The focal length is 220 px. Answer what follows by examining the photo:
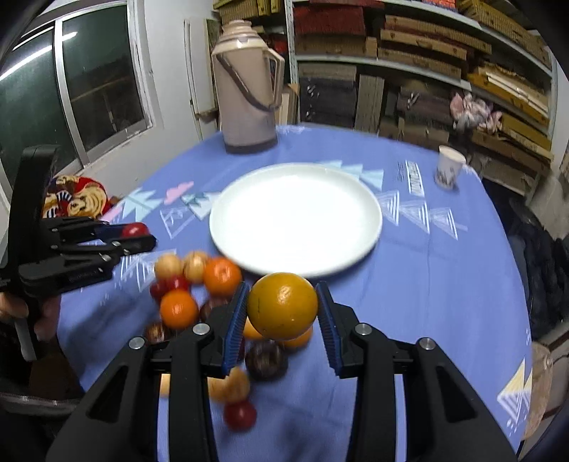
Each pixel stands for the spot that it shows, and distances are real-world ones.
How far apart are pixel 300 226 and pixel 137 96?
5.018 feet

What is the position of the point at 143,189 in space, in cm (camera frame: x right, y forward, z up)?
(-34.5, 46.2, 11.3)

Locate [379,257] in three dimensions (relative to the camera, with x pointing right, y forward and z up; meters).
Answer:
(0.136, 0.282, -0.032)

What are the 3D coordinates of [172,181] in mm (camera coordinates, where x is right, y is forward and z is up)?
(-272, 487, 131)

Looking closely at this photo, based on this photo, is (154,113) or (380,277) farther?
(154,113)

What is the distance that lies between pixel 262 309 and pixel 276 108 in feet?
1.816

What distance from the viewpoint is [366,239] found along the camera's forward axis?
0.901 feet

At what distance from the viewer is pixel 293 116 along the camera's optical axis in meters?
1.355

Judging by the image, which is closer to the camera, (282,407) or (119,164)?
(282,407)

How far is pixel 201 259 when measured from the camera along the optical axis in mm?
262

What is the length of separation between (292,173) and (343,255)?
208 millimetres

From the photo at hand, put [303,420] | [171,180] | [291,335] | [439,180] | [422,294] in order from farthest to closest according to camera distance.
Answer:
[171,180]
[439,180]
[422,294]
[303,420]
[291,335]

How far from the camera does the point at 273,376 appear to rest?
0.558 feet

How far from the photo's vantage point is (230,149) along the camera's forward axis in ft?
1.894

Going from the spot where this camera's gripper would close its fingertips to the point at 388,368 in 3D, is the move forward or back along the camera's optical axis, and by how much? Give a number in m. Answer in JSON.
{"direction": "back", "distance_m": 0.078}

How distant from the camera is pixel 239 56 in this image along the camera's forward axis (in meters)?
0.382

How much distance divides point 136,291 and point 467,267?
502 millimetres

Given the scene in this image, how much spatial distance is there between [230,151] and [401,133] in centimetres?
112.5

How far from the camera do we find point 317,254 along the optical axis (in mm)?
288

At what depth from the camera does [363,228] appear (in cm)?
30.4

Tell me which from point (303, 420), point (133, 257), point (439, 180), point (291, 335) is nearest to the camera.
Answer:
point (291, 335)

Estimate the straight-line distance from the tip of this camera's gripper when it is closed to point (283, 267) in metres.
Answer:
0.146

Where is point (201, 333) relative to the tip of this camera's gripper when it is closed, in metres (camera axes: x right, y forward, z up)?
(-0.031, -0.058, 0.000)

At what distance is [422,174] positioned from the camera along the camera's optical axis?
0.449 meters

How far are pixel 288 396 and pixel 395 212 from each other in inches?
13.10

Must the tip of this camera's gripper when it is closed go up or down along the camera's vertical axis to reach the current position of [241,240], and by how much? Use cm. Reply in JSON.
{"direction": "up", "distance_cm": 2.7}

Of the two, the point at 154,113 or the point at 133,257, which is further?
the point at 154,113
